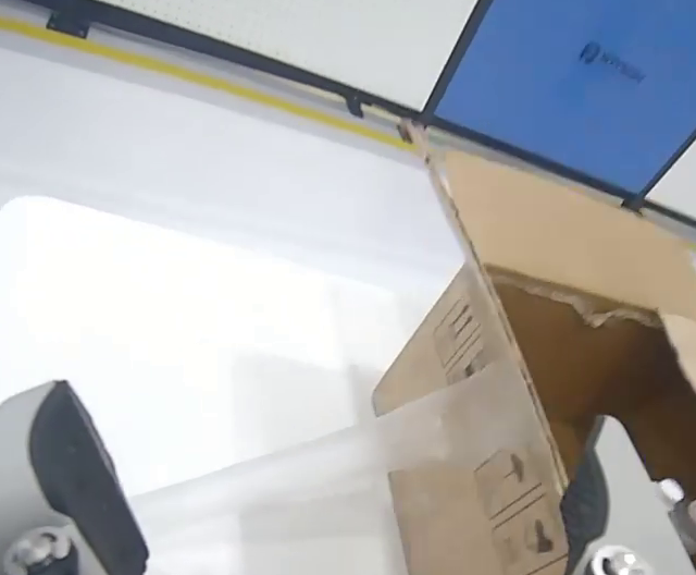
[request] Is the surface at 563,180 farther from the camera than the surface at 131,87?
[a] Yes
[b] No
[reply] a
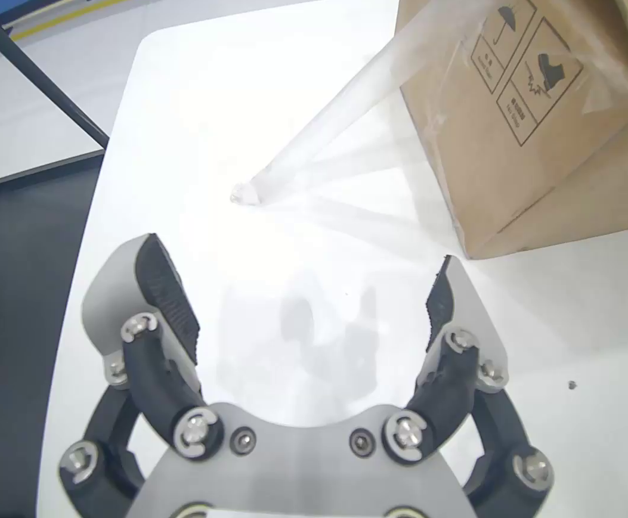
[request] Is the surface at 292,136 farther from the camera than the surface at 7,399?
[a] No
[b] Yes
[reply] a
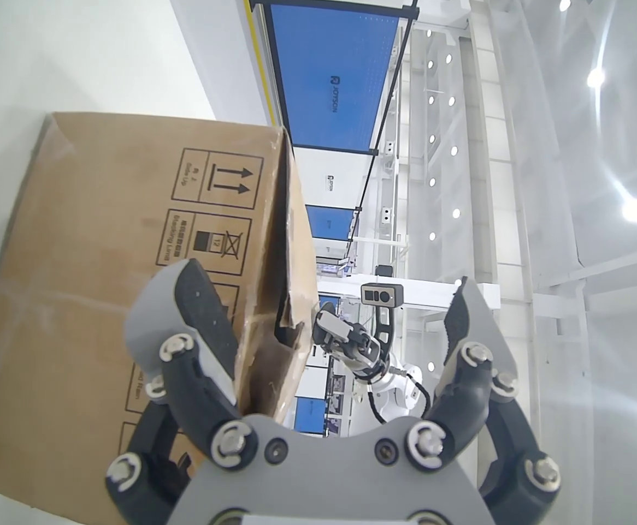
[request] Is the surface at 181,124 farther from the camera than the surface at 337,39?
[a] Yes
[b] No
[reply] b
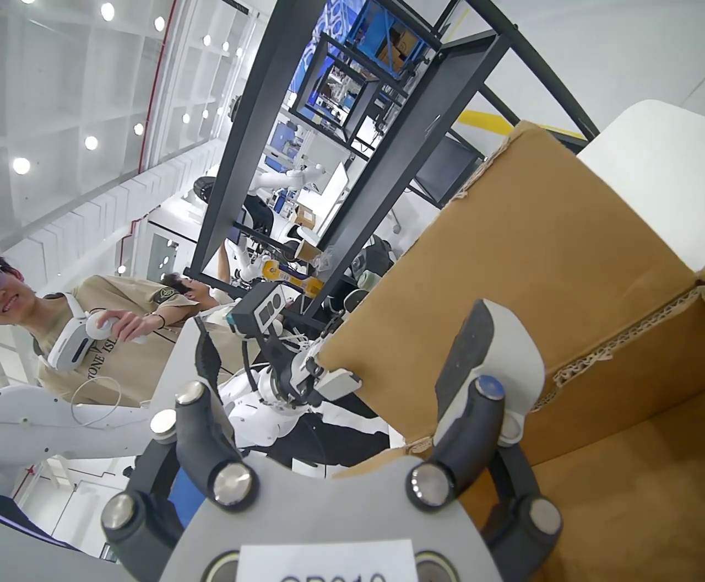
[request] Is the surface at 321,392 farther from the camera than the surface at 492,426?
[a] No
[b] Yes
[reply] b
